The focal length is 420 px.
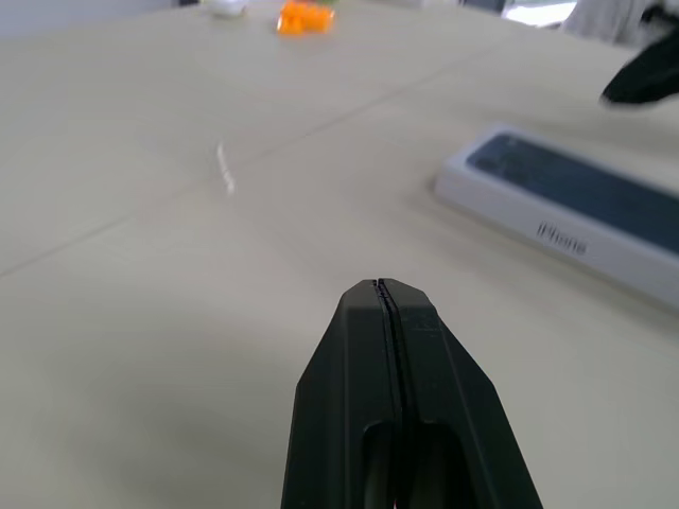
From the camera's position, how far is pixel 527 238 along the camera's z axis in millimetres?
258

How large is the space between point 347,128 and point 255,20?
1.038 ft

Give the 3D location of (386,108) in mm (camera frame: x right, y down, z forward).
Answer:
(43, -137, 383)

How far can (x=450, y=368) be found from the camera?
2.52 inches

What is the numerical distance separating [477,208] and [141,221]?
210mm

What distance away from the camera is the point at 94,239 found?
23.5 cm

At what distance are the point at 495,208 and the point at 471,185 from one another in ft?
0.071

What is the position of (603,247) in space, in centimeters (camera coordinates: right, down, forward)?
(14.9, -0.5, 23.4)

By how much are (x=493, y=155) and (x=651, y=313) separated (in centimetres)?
13.7

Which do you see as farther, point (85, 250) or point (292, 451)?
point (85, 250)

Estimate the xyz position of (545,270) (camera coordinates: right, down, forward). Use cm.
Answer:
(11.8, 0.8, 23.9)

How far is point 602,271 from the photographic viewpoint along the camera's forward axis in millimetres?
239

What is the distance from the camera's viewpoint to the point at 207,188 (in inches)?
10.80

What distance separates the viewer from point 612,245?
0.230m

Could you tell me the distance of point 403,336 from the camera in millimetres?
68

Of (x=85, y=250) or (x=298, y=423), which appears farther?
(x=85, y=250)

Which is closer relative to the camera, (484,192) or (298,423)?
(298,423)

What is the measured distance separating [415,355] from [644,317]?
0.214 m

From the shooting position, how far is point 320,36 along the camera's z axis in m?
0.525

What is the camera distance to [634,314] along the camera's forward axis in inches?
8.63
